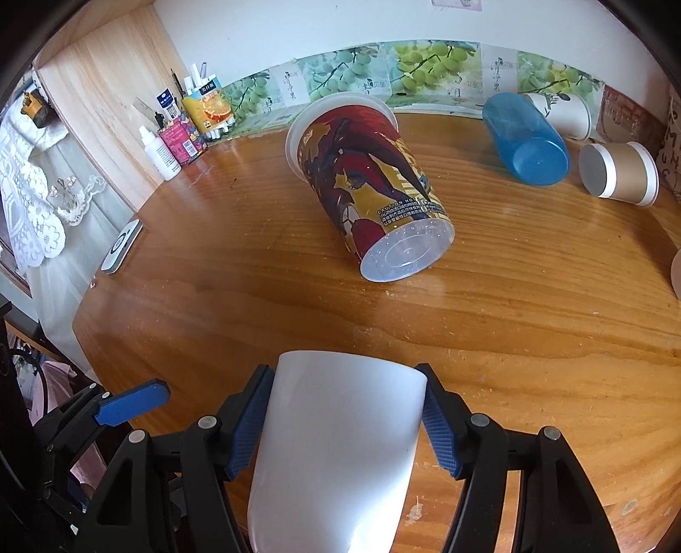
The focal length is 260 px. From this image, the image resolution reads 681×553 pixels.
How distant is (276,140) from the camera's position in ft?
1.059

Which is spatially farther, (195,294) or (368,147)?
(195,294)

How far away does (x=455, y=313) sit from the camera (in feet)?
0.458

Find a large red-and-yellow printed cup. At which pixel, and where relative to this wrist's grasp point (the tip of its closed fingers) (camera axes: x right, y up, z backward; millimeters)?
[366,179], offset (10, 96, 10)

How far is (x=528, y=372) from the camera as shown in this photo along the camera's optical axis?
0.112m

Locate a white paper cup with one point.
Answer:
[562,113]

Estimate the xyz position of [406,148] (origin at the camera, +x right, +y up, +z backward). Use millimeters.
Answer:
(37, 91, -135)

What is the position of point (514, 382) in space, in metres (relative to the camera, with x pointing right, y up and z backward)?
(0.089, -0.043, -0.112)

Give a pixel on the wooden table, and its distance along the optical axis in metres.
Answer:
(511, 332), 0.125 metres

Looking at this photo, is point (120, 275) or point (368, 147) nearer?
point (368, 147)

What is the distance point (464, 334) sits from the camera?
13.2 cm

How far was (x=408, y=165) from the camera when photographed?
12.3 cm

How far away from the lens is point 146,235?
0.979 feet

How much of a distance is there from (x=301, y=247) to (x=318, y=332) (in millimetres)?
72

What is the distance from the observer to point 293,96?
38.5 centimetres

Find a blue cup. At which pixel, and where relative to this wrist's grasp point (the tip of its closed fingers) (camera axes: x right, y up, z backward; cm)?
(528, 136), offset (14.1, 16.4, -0.7)

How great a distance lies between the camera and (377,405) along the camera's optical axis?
0.081 meters

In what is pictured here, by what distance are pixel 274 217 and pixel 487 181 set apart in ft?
0.627

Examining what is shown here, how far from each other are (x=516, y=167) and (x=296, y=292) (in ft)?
0.663

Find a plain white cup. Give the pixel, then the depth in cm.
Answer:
(341,443), 7.4 cm

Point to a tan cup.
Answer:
(617,175)

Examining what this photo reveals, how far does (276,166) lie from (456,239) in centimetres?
22.5

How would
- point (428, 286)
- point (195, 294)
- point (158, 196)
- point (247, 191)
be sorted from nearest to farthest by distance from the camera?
point (428, 286) < point (195, 294) < point (247, 191) < point (158, 196)
